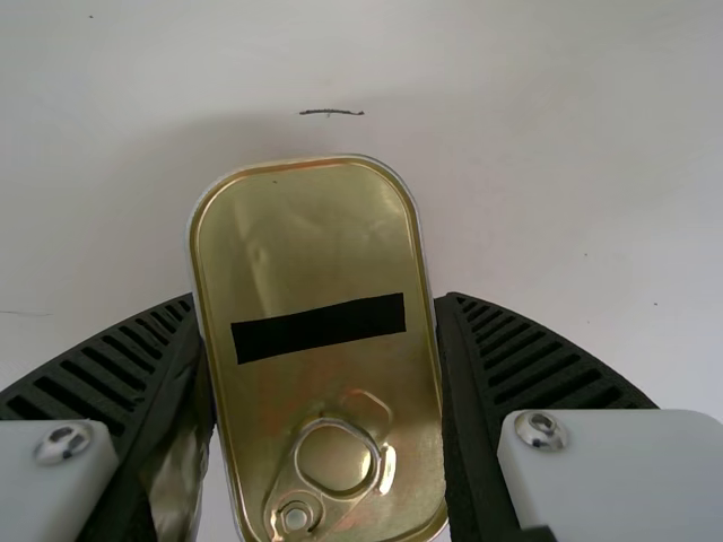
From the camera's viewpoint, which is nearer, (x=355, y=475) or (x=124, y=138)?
(x=355, y=475)

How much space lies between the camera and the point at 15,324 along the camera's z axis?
14.3 cm

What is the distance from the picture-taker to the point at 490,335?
101mm

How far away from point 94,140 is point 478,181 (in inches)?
5.31

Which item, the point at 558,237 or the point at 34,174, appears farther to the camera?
the point at 558,237

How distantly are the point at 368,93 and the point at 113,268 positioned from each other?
0.353 ft

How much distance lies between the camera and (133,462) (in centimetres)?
6.9

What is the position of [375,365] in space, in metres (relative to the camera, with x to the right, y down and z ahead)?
(0.003, 0.025, 0.107)

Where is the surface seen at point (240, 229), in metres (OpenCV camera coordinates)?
(-0.028, -0.008, 0.102)

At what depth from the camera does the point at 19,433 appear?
6.5 cm

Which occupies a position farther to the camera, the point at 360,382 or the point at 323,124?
the point at 323,124

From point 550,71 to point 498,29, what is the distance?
26 mm

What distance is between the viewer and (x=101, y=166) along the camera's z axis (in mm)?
147

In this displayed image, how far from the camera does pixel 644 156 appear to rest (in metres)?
0.173

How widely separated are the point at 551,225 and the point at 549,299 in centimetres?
2.8

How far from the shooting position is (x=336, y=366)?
0.106 meters

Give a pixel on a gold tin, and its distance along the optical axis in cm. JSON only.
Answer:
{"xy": [316, 243], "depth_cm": 10.5}

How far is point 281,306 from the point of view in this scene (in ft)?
0.340
